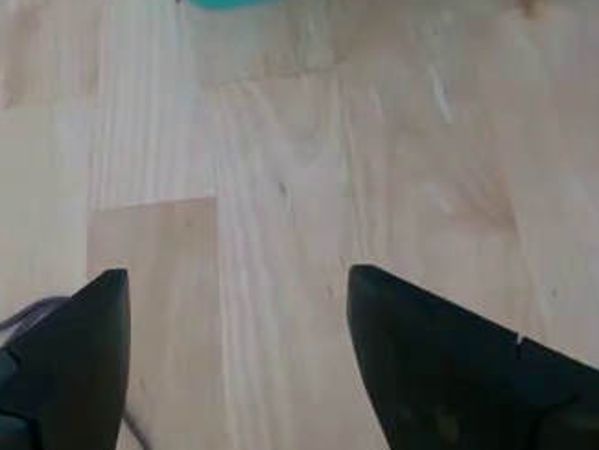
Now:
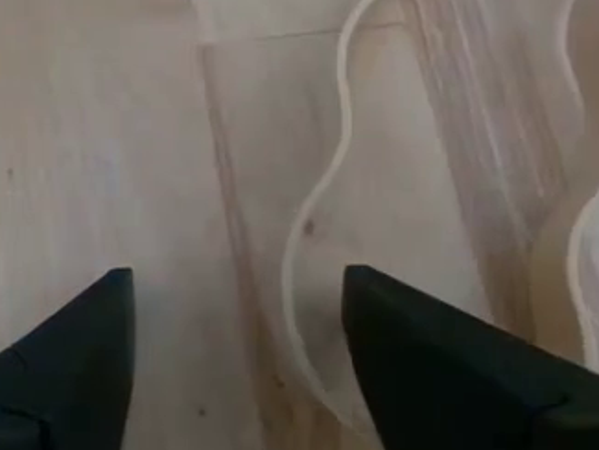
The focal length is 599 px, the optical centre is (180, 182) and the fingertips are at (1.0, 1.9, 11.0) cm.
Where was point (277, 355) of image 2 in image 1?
out of view
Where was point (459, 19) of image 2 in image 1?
out of view
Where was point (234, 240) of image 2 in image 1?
out of view
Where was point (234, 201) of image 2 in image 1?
out of view
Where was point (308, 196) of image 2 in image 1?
out of view
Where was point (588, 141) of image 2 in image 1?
out of view
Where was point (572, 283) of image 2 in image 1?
out of view
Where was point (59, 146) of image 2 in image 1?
[589, 274]
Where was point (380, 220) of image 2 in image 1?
out of view
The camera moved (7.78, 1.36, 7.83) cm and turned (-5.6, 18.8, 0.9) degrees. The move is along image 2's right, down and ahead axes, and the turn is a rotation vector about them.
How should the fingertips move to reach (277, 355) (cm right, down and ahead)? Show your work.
In image 1: out of view, so can't triangulate
Estimated depth ≈ 10.7 cm
Right of the camera = (x - centre x) · depth / focal length = (277 - 180) · 10.7 / 599 = 1.7 cm
Down from the camera = (y - centre y) · depth / focal length = (355 - 182) · 10.7 / 599 = 3.1 cm
Offset = (right, down, depth) - fingertips = (1.7, 3.1, 10.7) - (1.0, 1.9, 11.0) = (0.7, 1.2, -0.3) cm
Between the fingers? maybe
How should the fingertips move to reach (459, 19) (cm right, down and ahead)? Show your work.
In image 1: out of view, so can't triangulate
Estimated depth ≈ 13.0 cm
Right of the camera = (x - centre x) · depth / focal length = (459 - 180) · 13.0 / 599 = 6.1 cm
Down from the camera = (y - centre y) · depth / focal length = (19 - 182) · 13.0 / 599 = -3.5 cm
Offset = (right, down, depth) - fingertips = (6.1, -3.5, 13.0) - (1.0, 1.9, 11.0) = (5.1, -5.4, 2.0) cm
Between the fingers? no
